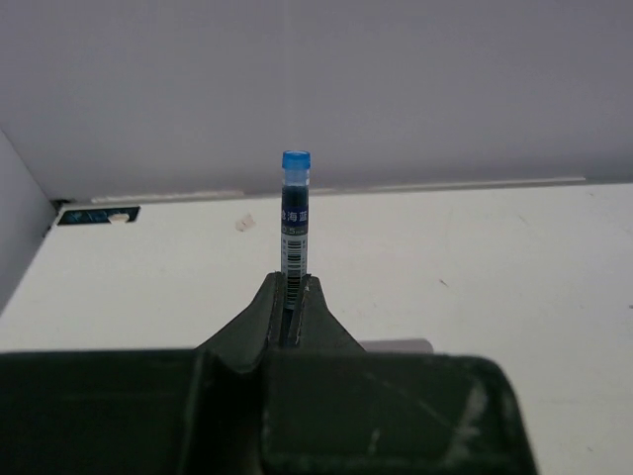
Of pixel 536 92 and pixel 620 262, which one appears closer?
pixel 620 262

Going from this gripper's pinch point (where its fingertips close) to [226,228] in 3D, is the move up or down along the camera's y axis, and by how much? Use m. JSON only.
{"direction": "up", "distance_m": 0.035}

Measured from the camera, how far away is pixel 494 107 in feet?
1.710

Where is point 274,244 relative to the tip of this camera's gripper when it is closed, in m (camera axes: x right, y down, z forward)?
(-0.039, -0.012, 0.352)

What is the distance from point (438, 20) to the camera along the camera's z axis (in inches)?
17.27

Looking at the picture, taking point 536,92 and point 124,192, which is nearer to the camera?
point 536,92

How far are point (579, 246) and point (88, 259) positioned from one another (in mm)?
626

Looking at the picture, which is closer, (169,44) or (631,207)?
(169,44)

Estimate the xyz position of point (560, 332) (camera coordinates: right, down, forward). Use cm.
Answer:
(26.6, 9.6, 40.6)

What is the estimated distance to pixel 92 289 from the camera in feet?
1.503

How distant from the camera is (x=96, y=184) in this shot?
22.74 inches

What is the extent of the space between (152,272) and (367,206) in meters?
0.297

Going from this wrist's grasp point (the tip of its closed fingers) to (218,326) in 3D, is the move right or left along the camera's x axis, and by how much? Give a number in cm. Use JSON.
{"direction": "left", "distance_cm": 9.3}

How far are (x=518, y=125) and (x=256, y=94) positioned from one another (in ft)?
1.202

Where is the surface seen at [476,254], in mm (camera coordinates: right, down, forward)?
(209, 17, 484)

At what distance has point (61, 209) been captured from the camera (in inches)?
22.97

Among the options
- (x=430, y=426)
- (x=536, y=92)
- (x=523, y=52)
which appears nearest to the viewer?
(x=430, y=426)

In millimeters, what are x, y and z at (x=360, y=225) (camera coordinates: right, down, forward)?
(69, -22, 524)

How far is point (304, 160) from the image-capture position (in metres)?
0.131

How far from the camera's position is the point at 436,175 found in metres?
0.599

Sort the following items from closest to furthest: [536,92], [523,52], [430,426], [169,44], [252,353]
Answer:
[430,426]
[252,353]
[169,44]
[523,52]
[536,92]

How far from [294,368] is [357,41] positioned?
0.482 meters

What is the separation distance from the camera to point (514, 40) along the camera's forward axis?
0.458m

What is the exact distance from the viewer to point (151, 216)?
545mm

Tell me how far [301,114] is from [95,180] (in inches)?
12.65

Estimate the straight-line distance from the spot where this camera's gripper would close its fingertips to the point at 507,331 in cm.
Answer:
34.6

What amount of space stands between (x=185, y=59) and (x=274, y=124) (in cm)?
13.3
